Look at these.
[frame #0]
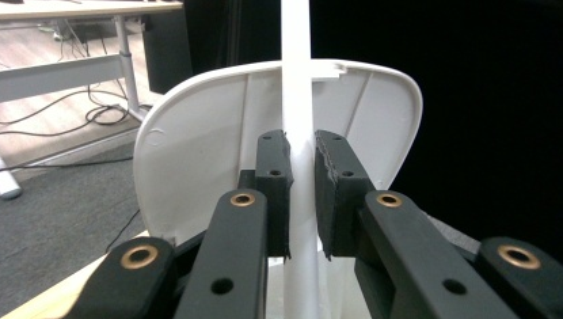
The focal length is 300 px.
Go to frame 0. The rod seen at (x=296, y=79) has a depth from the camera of 11.8 centimeters.
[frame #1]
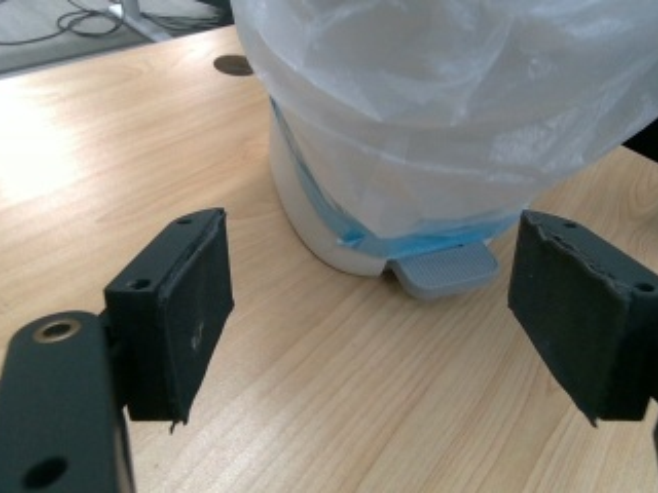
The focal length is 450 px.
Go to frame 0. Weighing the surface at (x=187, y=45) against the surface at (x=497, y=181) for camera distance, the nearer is the surface at (x=497, y=181).
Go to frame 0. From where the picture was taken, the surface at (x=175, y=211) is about 15.5 centimeters away.
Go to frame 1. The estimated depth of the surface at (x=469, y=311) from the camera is 29.7 centimeters.
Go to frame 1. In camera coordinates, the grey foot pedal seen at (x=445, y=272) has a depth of 27.7 centimeters.
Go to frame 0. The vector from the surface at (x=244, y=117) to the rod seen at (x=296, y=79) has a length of 3.4 centimeters.
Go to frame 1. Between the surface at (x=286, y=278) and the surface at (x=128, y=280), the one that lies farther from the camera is the surface at (x=286, y=278).
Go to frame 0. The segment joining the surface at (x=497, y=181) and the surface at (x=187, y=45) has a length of 146.4 centimeters.
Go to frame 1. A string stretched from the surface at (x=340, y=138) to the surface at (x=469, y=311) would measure 16.0 centimeters.
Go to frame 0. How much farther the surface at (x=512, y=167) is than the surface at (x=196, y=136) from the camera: 66.5 centimeters.
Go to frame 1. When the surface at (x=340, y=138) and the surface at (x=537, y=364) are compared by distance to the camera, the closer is the surface at (x=340, y=138).
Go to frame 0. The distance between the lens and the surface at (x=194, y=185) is 15.2 centimeters.
